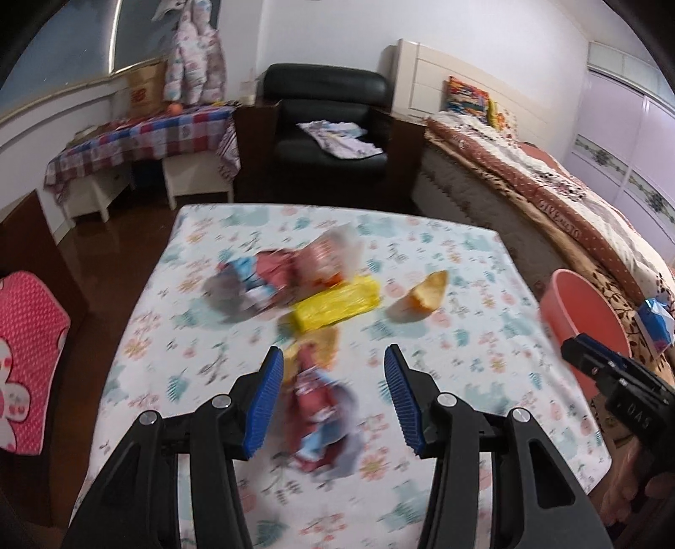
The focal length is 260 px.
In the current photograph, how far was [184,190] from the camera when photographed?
3.818 feet

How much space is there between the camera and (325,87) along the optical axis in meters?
1.24

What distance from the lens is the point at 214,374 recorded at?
0.19 m

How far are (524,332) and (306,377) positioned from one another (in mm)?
269

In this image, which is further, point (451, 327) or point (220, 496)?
point (451, 327)

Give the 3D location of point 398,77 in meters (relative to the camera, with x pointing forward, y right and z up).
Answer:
(1.276, 0.413, 1.384)

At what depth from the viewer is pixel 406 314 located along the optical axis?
25.9 centimetres

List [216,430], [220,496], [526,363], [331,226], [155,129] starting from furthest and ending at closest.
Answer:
[155,129]
[331,226]
[526,363]
[216,430]
[220,496]

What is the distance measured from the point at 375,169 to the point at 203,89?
1.19m

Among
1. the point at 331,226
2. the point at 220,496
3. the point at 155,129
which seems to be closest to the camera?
the point at 220,496

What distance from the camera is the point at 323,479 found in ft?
0.46

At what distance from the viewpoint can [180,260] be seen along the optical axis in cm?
26.4

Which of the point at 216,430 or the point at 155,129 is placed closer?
the point at 216,430

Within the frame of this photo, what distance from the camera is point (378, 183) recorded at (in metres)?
1.23

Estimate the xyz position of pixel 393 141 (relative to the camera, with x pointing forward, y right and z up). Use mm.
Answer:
(1081, 275, 694)

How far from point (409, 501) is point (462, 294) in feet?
0.77

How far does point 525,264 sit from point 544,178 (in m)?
0.40

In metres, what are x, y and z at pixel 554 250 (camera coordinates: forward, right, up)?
(0.533, 0.609, 0.102)

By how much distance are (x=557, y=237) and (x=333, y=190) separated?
1.00 m

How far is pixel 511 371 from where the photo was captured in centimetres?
21.8

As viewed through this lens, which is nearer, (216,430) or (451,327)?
(216,430)

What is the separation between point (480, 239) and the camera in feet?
1.25

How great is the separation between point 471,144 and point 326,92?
0.93 m
